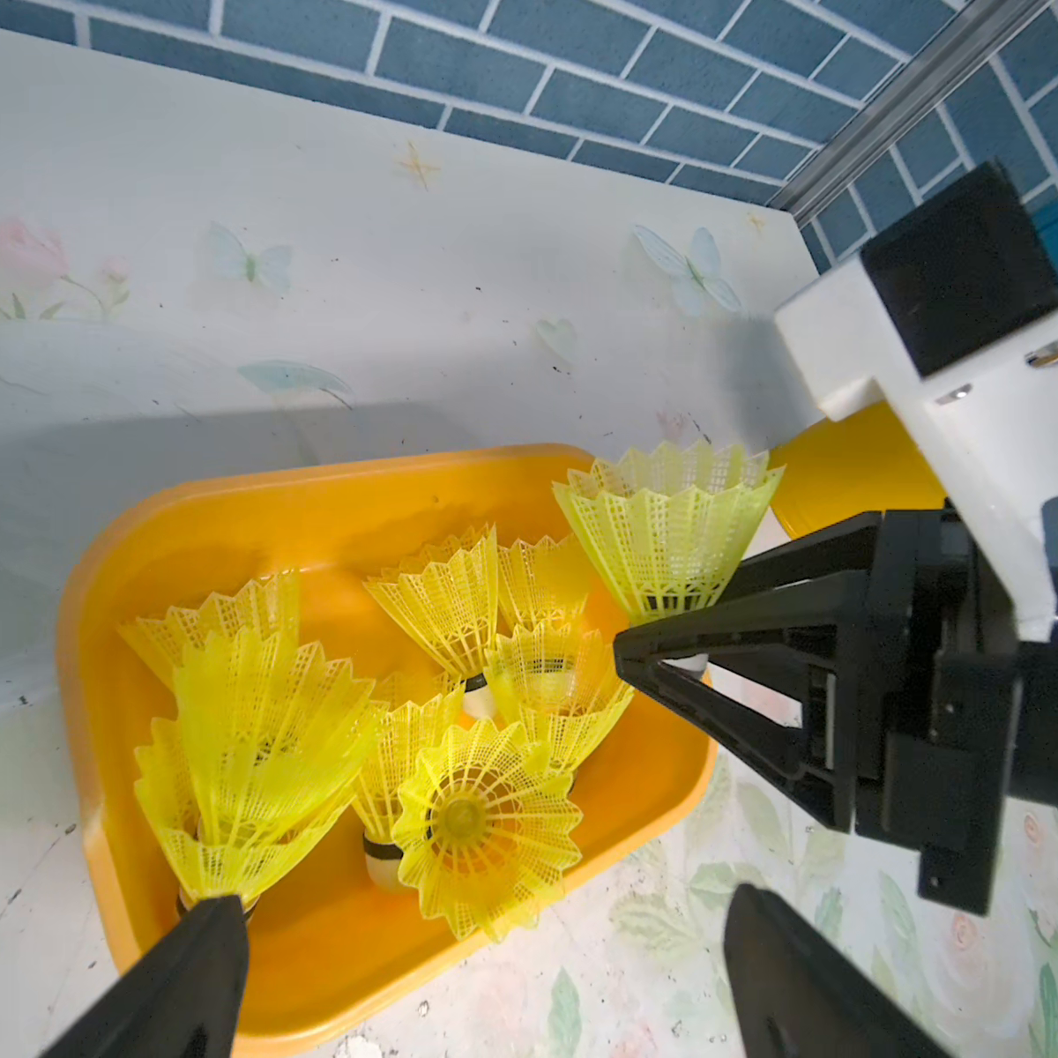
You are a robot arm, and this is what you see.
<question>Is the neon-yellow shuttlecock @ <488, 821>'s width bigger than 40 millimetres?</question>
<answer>yes</answer>
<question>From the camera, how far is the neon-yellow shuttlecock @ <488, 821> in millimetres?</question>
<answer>roughly 239 millimetres</answer>
